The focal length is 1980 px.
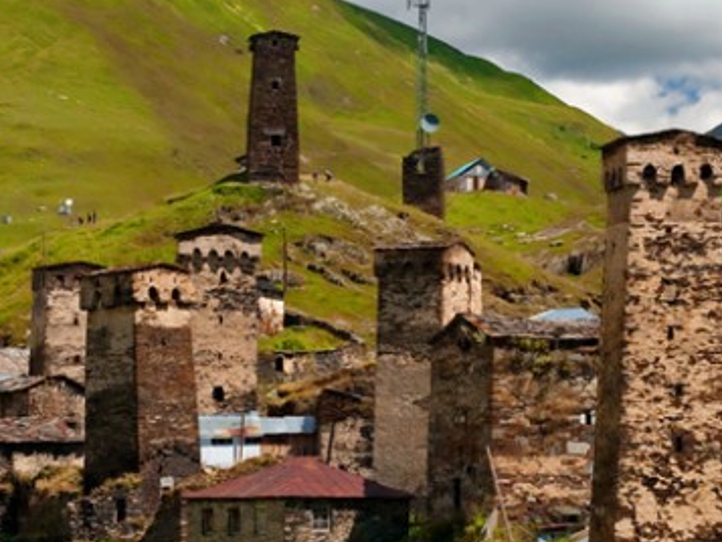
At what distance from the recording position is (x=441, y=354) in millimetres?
50289

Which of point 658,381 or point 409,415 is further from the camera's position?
point 409,415

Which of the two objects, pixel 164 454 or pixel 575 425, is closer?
pixel 575 425

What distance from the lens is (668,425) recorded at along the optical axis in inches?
1415

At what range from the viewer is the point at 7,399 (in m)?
70.8

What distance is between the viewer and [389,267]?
188 feet

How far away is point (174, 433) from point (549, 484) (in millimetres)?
13959

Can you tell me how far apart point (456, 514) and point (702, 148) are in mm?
15478

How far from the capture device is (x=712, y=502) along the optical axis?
117ft

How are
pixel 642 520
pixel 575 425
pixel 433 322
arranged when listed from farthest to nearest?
pixel 433 322 → pixel 575 425 → pixel 642 520

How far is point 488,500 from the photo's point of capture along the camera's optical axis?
156ft

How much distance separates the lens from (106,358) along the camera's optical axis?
193 ft

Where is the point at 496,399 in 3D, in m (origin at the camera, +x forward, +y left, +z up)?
(47.67, -3.27, -3.10)

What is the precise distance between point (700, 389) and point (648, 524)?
2.68 meters

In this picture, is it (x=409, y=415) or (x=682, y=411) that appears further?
(x=409, y=415)

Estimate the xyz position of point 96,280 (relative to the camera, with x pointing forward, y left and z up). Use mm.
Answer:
(59492, 7943, -273)

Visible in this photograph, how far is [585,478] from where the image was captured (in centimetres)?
4747

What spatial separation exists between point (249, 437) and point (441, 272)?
407 inches

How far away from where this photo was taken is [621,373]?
36.2 metres

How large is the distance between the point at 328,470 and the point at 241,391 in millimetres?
19042

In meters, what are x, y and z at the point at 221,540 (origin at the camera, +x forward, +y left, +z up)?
(51.20, 3.60, -6.98)

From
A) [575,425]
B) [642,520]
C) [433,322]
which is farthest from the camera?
[433,322]

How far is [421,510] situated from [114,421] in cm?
1059
